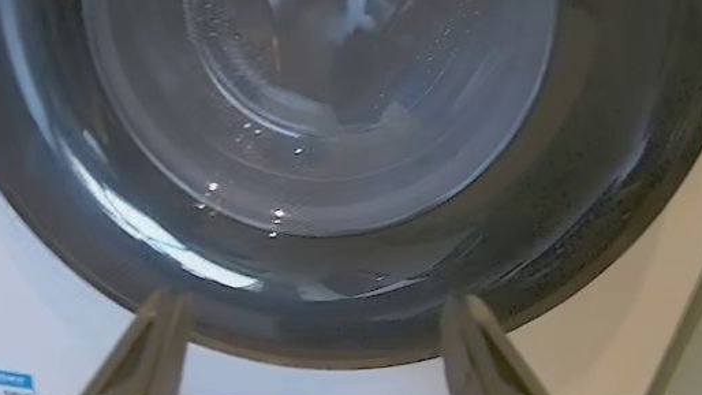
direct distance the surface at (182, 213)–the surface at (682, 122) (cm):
33.7
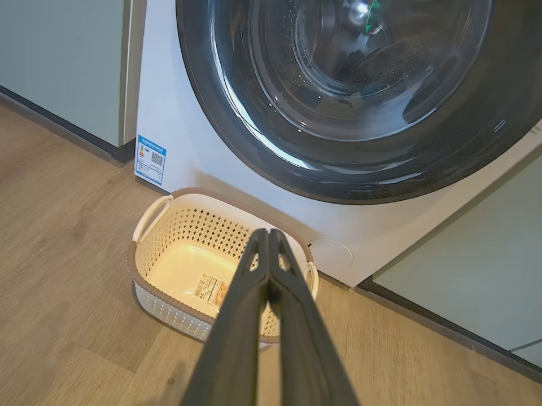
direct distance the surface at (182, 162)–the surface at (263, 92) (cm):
24.3
